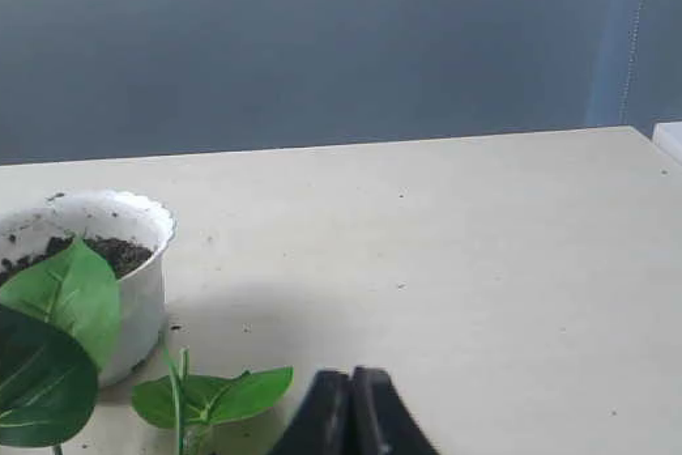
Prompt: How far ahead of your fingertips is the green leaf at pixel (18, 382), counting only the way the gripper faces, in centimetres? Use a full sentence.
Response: In the gripper's forward direction, the gap from the tips to the green leaf at pixel (18, 382) measures 11.2 cm.

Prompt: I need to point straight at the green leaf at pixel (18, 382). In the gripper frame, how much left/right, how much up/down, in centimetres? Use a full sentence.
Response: The in-plane displacement from the gripper axis to the green leaf at pixel (18, 382) amounts to 12.5 cm left and 6.3 cm down.

